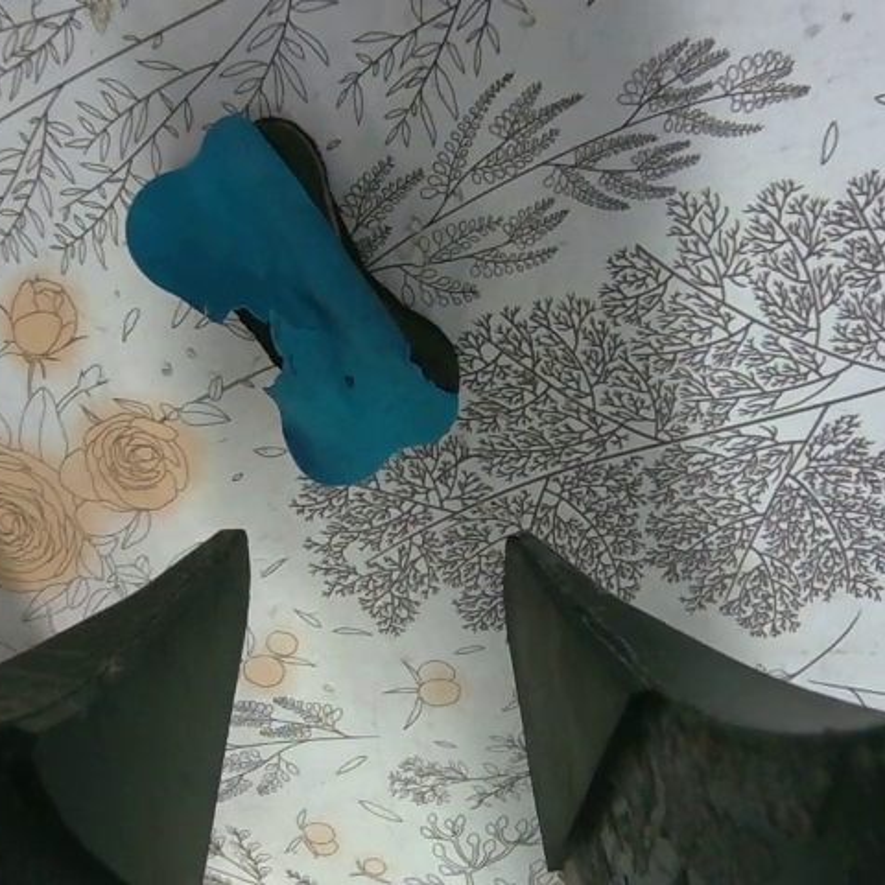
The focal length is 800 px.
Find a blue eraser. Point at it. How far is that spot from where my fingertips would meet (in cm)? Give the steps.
Where the fingertips would meet: pixel (373, 545), depth ≈ 14.9 cm
Blue eraser: pixel (231, 240), depth ≈ 14.9 cm
Forward = object depth - fingertip depth = 14.9 - 14.9 = 0.0 cm
Right of the fingertips ≈ -2.6 cm
Down from the fingertips ≈ -5.7 cm
Straight-line distance = √(forward² + right² + down²) = √(0.0² + (-2.6)² + (-5.7)²) = 6.3 cm
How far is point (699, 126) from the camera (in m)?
0.154
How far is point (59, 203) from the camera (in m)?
0.174
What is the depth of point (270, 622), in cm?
21.0
